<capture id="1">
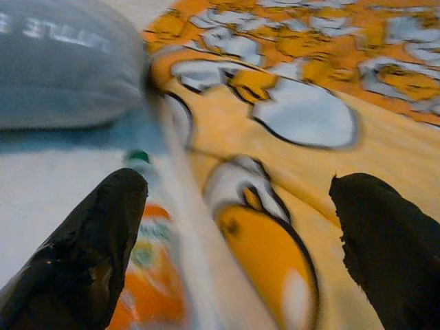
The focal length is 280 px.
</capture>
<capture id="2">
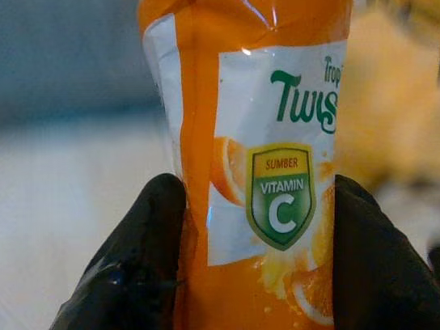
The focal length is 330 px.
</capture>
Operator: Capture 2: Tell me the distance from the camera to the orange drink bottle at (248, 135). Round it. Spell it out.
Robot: Seven centimetres
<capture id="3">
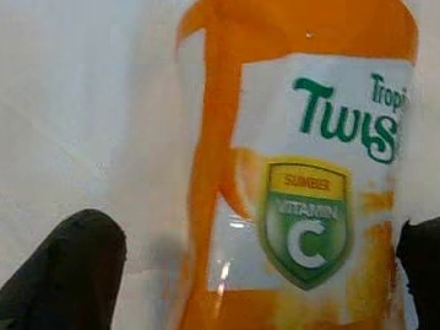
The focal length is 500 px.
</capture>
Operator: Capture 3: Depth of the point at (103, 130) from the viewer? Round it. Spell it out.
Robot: Fourteen centimetres
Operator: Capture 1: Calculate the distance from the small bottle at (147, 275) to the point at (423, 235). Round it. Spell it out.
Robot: Sixteen centimetres
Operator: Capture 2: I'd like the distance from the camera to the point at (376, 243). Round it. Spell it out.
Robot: Seven centimetres
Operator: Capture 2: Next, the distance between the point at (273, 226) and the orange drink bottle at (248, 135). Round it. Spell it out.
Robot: Two centimetres
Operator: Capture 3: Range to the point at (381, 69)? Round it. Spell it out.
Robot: Nine centimetres
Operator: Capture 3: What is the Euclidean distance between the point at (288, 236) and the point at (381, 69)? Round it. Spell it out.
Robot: Four centimetres
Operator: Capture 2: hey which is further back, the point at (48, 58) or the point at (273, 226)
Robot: The point at (48, 58)
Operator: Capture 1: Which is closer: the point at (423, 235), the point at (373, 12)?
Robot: The point at (423, 235)
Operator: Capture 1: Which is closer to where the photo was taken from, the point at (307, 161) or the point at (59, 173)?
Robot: The point at (307, 161)
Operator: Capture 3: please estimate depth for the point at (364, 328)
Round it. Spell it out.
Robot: Nine centimetres
